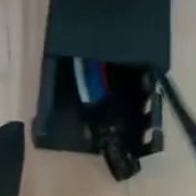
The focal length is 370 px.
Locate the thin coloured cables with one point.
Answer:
[98, 81]

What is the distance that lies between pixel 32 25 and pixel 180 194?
0.109 metres

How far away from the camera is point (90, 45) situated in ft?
0.469

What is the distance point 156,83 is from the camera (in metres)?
0.155

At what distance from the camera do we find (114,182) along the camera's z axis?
170 mm

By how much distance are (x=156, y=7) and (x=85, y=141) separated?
0.217ft

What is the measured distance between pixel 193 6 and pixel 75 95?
0.090 m

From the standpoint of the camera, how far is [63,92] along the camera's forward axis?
16.7 centimetres

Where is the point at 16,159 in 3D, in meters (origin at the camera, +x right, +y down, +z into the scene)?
(-0.021, 0.016, 0.095)

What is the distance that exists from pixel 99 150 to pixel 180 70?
0.062 meters

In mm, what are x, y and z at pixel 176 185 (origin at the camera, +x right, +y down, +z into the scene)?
(36, 40, 175)

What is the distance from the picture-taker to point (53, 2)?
0.146 metres

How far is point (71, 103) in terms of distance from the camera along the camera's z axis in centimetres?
16.7

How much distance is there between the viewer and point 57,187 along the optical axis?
6.54 inches

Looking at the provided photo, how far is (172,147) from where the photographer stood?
0.180 metres
